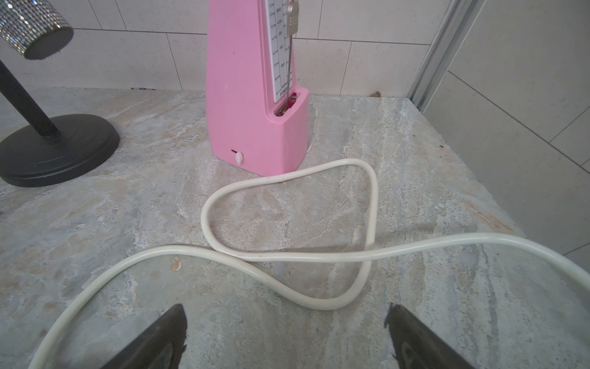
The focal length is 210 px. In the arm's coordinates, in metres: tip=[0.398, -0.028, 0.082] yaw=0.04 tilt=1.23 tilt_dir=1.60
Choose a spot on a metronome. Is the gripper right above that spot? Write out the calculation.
Metronome: pixel (256, 96)
Spot straight below the gripper: (282, 347)
Error right in the picture ≈ -0.032 m
Error up in the picture ≈ 0.161 m
Picture right, in the arm's axes = (cos(yaw), sin(yaw)) = (cos(0.04), sin(0.04)) = (0.999, 0.040)
Picture up, in the arm's axes = (-sin(yaw), cos(yaw)) = (-0.040, 0.999)
Move = error right × picture right + error up × picture up = -0.032 × (0.999, 0.040) + 0.161 × (-0.040, 0.999) = (-0.038, 0.160) m
Target = tip + move = (0.398, -0.028) + (-0.038, 0.160) = (0.360, 0.132) m
Length of the move = √((-0.038)² + 0.160²) = 0.164 m
Lined up (within 0.02 m)? 0.164 ≥ 0.02, so no
